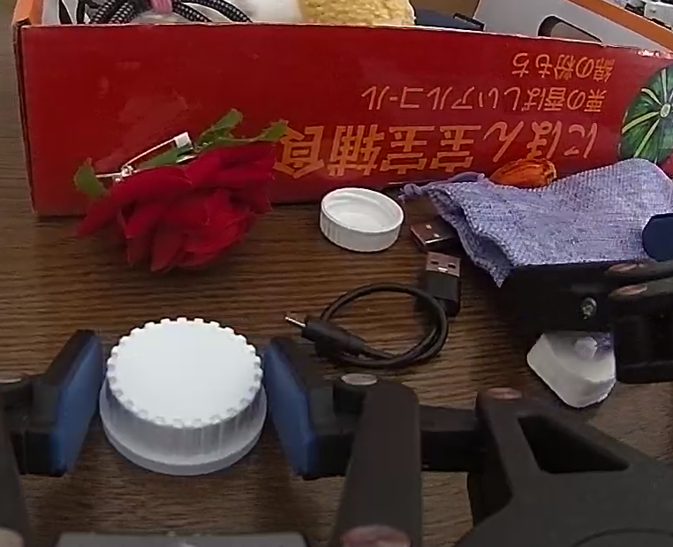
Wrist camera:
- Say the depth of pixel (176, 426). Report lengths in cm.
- 13.5 cm
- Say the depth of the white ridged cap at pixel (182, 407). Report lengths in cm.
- 13.8 cm
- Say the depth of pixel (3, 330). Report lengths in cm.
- 17.3 cm
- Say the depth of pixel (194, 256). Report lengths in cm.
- 19.1 cm
